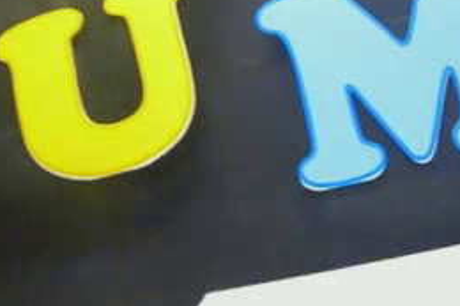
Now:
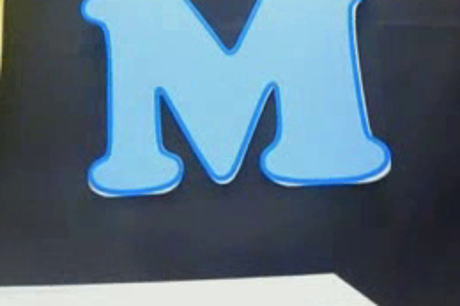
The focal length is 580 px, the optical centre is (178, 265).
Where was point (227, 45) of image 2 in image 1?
[400, 37]
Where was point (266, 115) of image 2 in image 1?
[449, 96]
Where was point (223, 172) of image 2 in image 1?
[422, 152]
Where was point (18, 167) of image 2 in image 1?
[221, 177]
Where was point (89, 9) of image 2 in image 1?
[264, 22]
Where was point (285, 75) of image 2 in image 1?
[457, 57]
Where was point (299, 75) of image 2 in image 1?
out of view
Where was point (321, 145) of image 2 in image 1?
out of view
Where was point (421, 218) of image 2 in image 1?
out of view
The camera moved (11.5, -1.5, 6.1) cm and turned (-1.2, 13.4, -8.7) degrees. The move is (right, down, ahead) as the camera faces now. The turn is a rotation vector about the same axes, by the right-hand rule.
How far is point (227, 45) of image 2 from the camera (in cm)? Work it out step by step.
In image 1: (400, 37)
Lens distortion: too large to triangulate
Depth ~ 63.9 cm
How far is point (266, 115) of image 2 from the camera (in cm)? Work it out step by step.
In image 1: (449, 96)
Lens distortion: too large to triangulate
Depth ~ 64.0 cm
